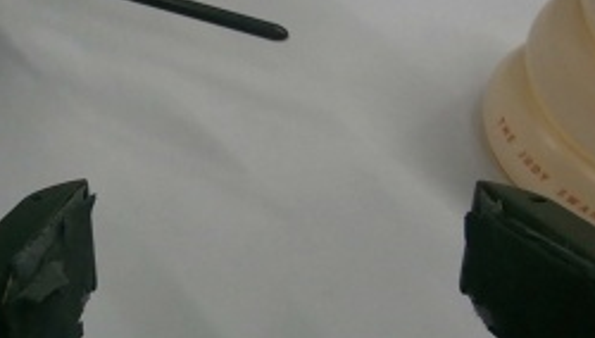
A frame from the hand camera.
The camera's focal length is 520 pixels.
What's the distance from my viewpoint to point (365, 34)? 27.4 centimetres
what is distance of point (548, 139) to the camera 21.2 centimetres
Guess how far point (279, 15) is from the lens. 26.9 centimetres
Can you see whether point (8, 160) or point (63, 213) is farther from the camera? Point (8, 160)
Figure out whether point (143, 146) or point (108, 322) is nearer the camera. Point (108, 322)
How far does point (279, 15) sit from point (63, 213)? 20.8 centimetres
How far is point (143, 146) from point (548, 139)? 15.8 centimetres
